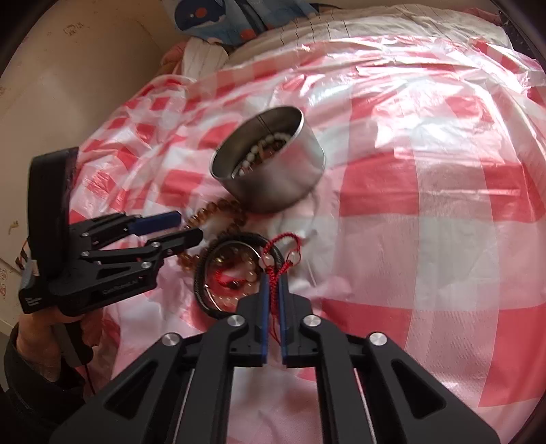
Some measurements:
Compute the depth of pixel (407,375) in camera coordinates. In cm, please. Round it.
5 cm
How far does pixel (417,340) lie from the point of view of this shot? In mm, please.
83 mm
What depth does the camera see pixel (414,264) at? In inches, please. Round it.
4 in
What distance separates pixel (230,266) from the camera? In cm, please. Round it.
17 cm
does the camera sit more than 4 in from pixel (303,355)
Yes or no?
no
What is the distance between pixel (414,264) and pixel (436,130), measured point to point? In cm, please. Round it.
12 cm
